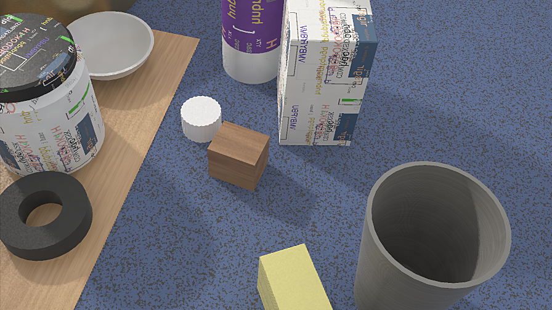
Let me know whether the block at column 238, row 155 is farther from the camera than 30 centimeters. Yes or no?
Yes.

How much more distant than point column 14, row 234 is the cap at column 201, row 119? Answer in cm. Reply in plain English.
The extra depth of the cap at column 201, row 119 over point column 14, row 234 is 7.2 centimeters.

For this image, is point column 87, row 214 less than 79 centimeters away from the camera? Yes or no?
Yes.

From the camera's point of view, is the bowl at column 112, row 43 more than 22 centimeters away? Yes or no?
Yes.

